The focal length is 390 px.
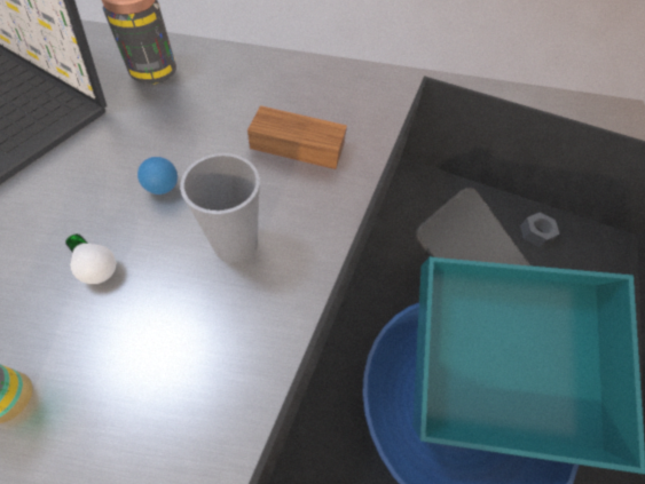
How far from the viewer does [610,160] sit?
40.5 cm

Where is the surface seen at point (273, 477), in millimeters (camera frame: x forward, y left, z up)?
(319, 40, -189)

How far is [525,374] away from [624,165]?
0.252m

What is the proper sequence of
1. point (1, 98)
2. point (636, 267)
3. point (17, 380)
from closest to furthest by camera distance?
point (17, 380)
point (636, 267)
point (1, 98)

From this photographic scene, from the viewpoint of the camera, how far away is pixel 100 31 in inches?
24.12

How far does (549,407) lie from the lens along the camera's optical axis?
308 millimetres

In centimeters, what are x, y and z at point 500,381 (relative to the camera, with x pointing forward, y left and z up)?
(31.5, -14.1, -11.1)

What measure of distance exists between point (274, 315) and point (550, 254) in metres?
0.315

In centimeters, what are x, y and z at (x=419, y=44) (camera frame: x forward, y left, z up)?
(202.8, -50.6, 103.2)

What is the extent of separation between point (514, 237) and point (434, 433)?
26.1 cm

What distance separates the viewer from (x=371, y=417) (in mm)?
311

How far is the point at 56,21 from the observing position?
0.443 metres

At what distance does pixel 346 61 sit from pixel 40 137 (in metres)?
0.435

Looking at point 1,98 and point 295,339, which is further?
point 1,98

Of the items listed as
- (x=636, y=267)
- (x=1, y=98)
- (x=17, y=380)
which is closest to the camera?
(x=17, y=380)

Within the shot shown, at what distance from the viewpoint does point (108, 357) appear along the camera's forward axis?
0.361 meters

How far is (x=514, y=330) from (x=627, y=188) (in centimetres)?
23.6

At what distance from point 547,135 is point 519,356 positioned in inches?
9.24

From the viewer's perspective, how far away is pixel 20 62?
1.788 feet

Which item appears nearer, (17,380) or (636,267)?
(17,380)

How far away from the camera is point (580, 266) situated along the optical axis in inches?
17.31

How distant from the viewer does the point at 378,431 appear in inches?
12.28
